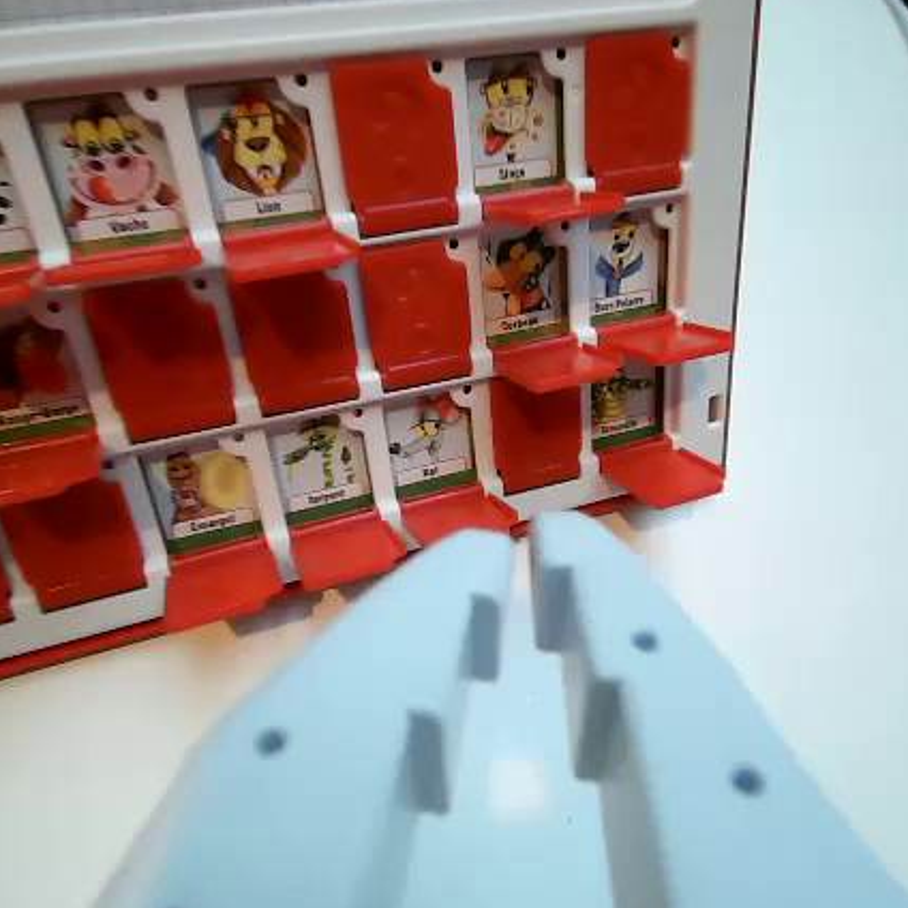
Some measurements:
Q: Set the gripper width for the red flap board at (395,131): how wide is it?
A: 1.0 inches
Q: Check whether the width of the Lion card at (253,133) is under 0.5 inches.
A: Nope
